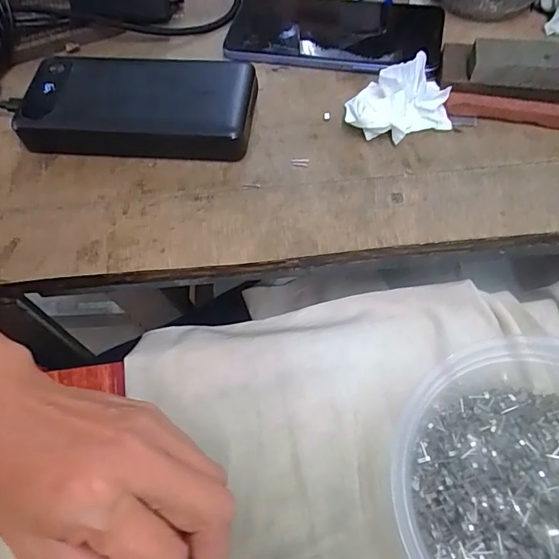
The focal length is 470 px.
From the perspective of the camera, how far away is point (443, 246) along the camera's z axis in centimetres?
28.1

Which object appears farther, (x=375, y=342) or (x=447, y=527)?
(x=375, y=342)

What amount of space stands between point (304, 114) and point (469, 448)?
23.6cm

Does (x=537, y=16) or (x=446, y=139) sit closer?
(x=446, y=139)

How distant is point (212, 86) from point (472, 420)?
0.821ft

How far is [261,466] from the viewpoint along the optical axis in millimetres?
249

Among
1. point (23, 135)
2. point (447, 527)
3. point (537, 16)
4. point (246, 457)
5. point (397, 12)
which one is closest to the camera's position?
point (447, 527)

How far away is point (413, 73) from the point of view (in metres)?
0.295

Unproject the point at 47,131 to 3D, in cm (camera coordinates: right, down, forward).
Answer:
(-15.2, -9.7, 30.7)

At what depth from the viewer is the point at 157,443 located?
194mm

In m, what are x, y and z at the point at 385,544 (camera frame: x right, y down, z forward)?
(0.051, 0.128, 0.226)

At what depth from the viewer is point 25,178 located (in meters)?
0.317

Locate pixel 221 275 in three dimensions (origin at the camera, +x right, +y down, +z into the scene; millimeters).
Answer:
(-36, -2, 287)

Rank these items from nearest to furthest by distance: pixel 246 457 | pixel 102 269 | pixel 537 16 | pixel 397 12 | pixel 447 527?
pixel 447 527 → pixel 246 457 → pixel 102 269 → pixel 537 16 → pixel 397 12

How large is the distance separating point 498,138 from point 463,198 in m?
0.056

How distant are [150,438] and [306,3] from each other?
366 mm

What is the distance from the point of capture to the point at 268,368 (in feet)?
0.912

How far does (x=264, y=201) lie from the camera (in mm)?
297

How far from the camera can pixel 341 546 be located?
0.226m

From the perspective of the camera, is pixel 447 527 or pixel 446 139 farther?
pixel 446 139

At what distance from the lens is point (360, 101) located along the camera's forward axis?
309 millimetres

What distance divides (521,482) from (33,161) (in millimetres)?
348

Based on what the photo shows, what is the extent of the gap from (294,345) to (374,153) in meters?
0.137
